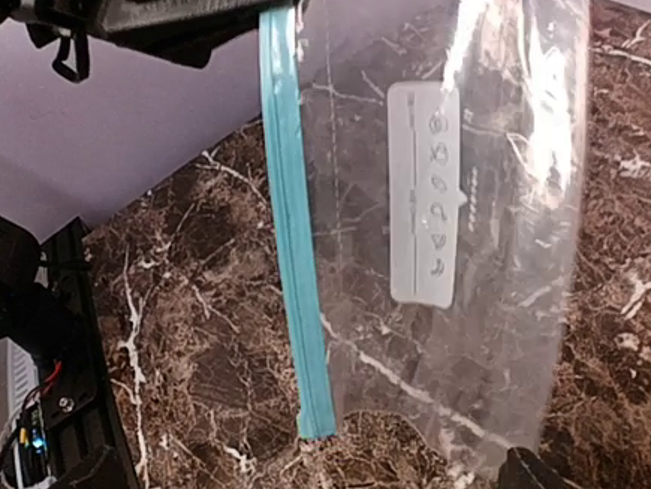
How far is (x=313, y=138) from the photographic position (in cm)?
16.9

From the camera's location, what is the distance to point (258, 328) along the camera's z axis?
1.323 feet

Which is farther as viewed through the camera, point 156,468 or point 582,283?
point 156,468

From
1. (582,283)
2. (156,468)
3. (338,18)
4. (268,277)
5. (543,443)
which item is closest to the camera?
(338,18)

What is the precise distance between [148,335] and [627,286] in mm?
390

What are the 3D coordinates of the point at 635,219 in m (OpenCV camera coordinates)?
(0.231, -0.017, 0.335)

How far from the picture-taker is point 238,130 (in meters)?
0.615

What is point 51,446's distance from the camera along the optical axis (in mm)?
391

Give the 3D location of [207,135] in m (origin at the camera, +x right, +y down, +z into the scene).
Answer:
(-0.155, -0.143, 0.650)

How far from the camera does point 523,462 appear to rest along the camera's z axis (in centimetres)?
8.7

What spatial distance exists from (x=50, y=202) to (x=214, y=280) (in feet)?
0.996

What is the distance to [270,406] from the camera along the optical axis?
35.1cm

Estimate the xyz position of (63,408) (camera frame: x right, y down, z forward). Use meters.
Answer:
(-0.231, 0.149, 0.400)

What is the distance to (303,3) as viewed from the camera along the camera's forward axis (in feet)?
0.536

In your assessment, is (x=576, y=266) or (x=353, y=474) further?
(x=576, y=266)

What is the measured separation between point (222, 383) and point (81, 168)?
1.231 feet

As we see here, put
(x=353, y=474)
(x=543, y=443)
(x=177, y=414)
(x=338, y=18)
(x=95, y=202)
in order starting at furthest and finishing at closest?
(x=95, y=202), (x=177, y=414), (x=353, y=474), (x=543, y=443), (x=338, y=18)

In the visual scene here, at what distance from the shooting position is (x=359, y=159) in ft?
0.569

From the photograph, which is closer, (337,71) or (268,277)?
(337,71)

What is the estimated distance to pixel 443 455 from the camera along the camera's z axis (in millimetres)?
280

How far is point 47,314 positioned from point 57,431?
0.108 m

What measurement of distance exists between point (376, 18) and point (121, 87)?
1.619 ft

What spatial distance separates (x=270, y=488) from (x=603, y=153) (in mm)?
366
